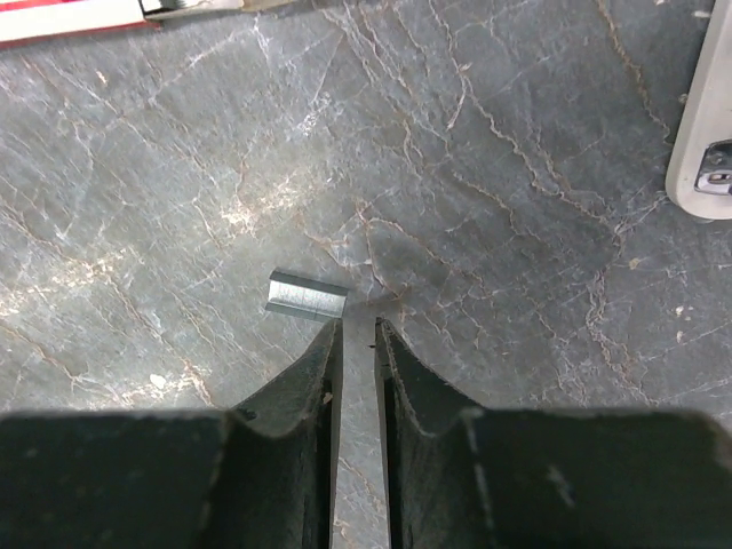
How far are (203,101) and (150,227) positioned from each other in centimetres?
4.7

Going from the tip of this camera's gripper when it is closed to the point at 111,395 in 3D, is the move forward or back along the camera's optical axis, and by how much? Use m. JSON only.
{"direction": "forward", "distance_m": 0.036}

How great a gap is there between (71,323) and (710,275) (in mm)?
226

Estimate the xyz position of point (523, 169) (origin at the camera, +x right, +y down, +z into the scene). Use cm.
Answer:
(4.7, -3.1, 13.1)

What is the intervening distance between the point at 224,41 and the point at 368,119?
0.145 ft

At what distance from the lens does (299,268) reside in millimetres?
151

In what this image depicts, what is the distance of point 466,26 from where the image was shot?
115 millimetres

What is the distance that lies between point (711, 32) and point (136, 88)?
15.2cm

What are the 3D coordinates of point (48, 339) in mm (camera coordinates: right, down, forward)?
(-124, 25, 174)

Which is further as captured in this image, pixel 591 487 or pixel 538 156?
pixel 538 156

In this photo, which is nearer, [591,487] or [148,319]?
[591,487]

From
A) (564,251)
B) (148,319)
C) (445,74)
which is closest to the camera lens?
(445,74)

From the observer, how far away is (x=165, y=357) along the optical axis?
0.174 m

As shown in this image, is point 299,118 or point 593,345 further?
point 593,345

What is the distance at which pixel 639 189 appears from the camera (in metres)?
0.131

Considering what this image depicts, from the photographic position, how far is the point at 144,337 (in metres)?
0.170

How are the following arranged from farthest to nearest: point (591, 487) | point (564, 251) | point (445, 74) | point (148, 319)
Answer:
point (148, 319) > point (564, 251) > point (445, 74) > point (591, 487)

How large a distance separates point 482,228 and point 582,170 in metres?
0.033

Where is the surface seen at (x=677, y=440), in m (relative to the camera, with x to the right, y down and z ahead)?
(0.023, 0.012, 0.033)

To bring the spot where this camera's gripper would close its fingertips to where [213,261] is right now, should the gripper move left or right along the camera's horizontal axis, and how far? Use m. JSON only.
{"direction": "left", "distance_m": 0.049}

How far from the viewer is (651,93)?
0.391 feet

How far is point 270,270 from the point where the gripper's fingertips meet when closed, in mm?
36

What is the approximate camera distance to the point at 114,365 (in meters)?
0.178

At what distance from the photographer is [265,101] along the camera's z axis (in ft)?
0.417

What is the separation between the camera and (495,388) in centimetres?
17.0

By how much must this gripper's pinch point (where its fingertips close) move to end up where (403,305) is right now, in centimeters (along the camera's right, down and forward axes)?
(1.6, -0.8, 0.6)

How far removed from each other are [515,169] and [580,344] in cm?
7.0
